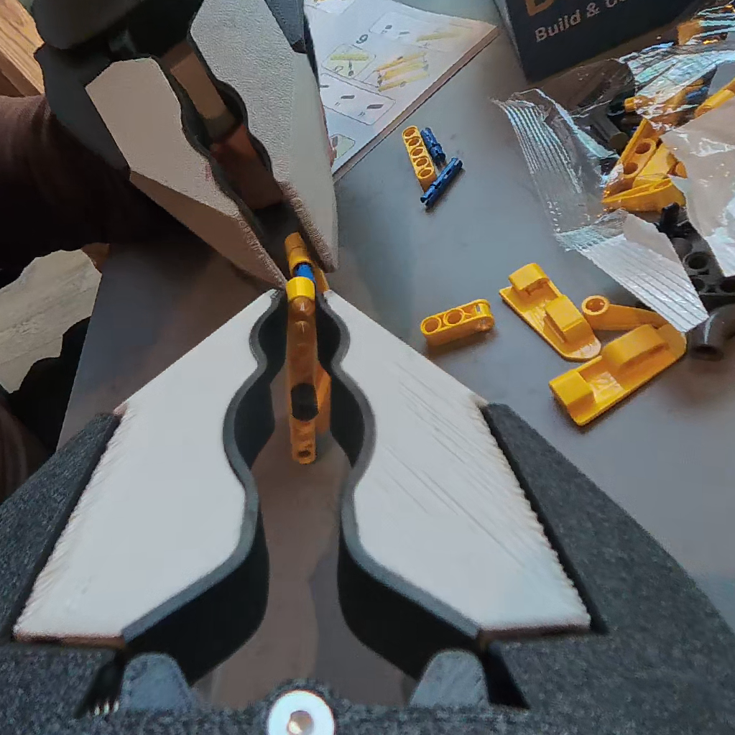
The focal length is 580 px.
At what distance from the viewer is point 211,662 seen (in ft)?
0.239

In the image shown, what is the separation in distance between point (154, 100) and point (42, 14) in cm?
6.3

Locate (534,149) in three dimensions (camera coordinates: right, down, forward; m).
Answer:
(0.056, -0.077, 0.208)

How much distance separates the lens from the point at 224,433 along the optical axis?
8.9 centimetres

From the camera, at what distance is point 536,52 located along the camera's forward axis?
24.4cm

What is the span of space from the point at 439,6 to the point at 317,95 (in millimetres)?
209

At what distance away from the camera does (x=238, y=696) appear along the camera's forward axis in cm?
16.5

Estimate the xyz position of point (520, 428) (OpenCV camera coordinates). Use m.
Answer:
(0.024, 0.010, 0.096)

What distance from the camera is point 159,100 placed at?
0.170 m

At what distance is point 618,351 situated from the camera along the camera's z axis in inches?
6.60

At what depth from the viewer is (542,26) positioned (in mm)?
236

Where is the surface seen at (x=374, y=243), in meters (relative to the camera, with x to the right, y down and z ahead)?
(0.001, -0.053, 0.244)

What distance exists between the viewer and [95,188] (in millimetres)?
317

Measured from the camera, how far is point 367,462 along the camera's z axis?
9.2 centimetres
